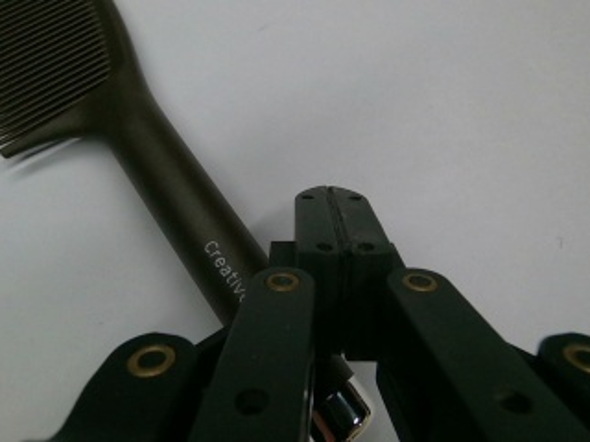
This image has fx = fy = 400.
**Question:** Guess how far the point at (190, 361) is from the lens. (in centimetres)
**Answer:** 5.7 cm from the camera.

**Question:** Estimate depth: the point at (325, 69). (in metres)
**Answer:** 0.142 m, roughly.

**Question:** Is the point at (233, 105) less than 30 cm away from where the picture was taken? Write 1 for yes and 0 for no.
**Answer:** 1

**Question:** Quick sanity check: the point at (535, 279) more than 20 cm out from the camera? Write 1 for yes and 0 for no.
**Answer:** 0

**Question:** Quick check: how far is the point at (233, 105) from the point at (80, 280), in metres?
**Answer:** Estimated: 0.071 m.

